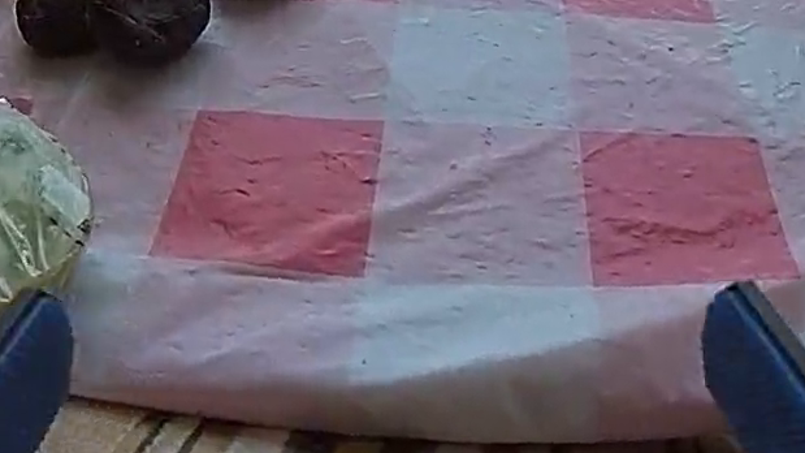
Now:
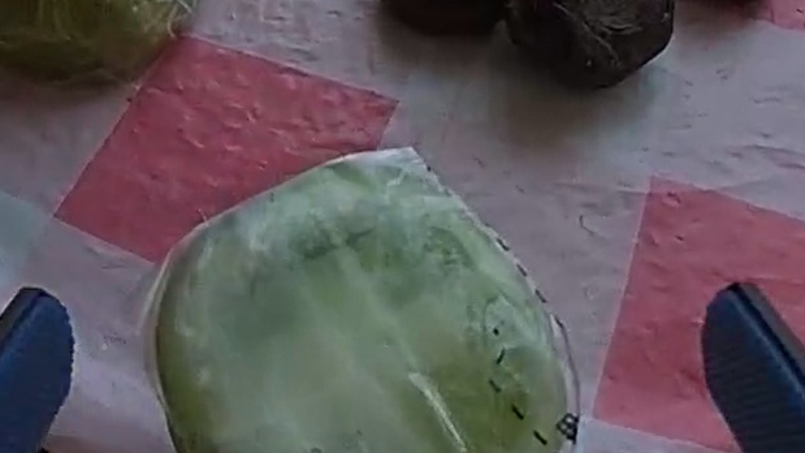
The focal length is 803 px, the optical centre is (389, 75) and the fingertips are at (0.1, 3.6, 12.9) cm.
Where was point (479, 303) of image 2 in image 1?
[33, 168]
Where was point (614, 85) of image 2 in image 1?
[175, 59]
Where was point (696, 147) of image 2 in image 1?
[234, 86]
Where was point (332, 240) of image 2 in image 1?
out of view
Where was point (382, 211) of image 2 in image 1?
out of view
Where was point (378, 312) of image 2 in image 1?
out of view
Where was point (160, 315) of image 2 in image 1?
out of view
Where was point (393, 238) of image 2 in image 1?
out of view
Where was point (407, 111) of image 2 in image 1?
[41, 104]
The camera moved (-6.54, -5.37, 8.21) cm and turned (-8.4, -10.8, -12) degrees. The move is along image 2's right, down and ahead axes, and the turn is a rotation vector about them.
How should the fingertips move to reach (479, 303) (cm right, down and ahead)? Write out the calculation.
Same point in image 1: (33, 168)
Lens distortion: noticeable, but triangulation still works here
Without the rotation = (33, 168) rotated by (8.4, 10.8, 12) degrees = (203, -8)
Parallax in y = -8 − 303 = -311 px
Pixels from centre = -8 − 75 = -83 px
Depth = (focal length × move down − pixels from centre × move ahead) ÷ parallax = (803 × (-5.37) − (-83) × 8.21) ÷ (-311) = (-4312.11 − (-681.43)) ÷ (-311) = -3630.68 ÷ (-311) = 11.7 cm
Right of the camera = (x − centre x) × depth ÷ focal length = (479 − 389) × 11.7 ÷ 803 = 1.3 cm
Down from the camera = (y − centre y) × depth ÷ focal length = (303 − 75) × 11.7 ÷ 803 = 3.3 cm
From the fingertips = (right, down, depth) − fingertips = (1.3, 3.3, 11.7) − (0.1, 3.6, 12.9) = (1.2, -0.3, -1.2) cm
If I closed now, would that point be between the fingertips? yes
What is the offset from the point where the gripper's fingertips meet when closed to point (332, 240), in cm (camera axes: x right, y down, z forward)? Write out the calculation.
Same point in image 1: out of view, so can't triangulate
Estimated depth ≈ 11.5 cm
Right of the camera = (x − centre x) × depth ÷ focal length = (332 − 389) × 11.5 ÷ 803 = -0.8 cm
Down from the camera = (y − centre y) × depth ÷ focal length = (240 − 75) × 11.5 ÷ 803 = 2.4 cm
From the fingertips = (right, down, depth) − fingertips = (-0.8, 2.4, 11.5) − (0.1, 3.6, 12.9) = (-0.9, -1.2, -1.4) cm
If I closed now, would that point be between the fingertips? maybe
